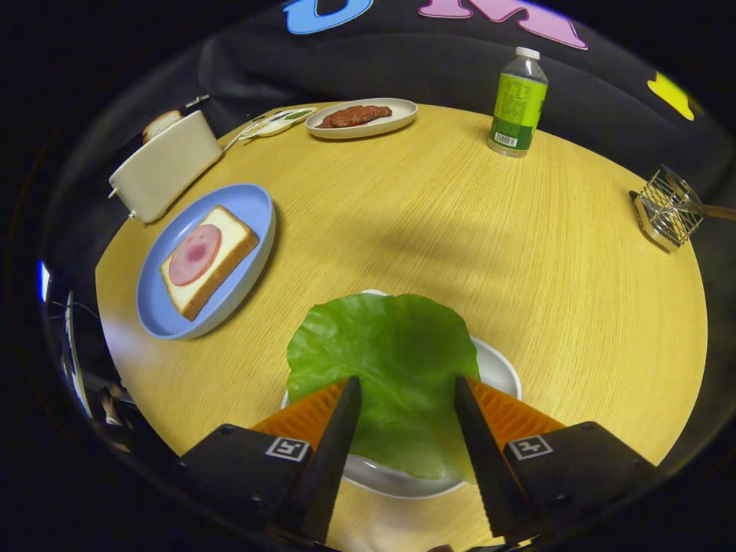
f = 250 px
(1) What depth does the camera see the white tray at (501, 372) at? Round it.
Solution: 14 centimetres
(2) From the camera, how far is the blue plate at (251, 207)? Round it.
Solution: 27 centimetres
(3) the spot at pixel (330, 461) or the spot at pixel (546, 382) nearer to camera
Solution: the spot at pixel (330, 461)
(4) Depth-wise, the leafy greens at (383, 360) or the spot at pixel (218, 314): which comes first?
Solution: the leafy greens at (383, 360)
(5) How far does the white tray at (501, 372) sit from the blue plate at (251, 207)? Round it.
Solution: 32 centimetres
